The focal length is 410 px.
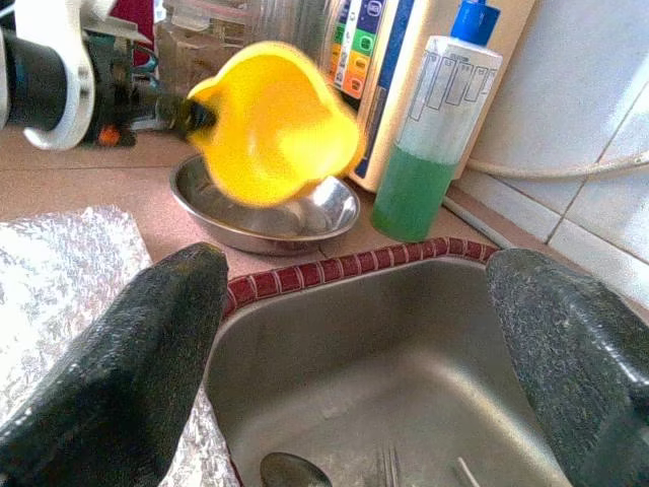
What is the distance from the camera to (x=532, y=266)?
0.281 ft

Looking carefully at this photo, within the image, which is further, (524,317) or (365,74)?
(365,74)

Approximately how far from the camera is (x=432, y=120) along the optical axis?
329mm

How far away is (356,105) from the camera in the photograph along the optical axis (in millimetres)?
406

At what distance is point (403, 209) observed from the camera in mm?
370

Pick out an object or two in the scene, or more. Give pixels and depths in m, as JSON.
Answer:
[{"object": "steel dish", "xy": [266, 218], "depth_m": 0.370}]

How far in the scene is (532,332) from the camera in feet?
0.262

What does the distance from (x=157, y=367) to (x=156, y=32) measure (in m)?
0.485

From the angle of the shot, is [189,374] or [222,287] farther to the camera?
[222,287]

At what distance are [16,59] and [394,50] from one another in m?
0.276

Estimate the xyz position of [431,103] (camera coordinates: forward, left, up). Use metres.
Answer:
(0.326, -0.085, 0.107)

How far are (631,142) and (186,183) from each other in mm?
404

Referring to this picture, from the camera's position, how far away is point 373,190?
411 mm

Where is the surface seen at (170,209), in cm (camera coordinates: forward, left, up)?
(34.7, 13.1, 2.4)

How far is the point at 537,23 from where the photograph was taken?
428 mm

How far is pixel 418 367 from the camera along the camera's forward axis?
0.442 metres

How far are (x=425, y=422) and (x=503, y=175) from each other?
28.5 centimetres
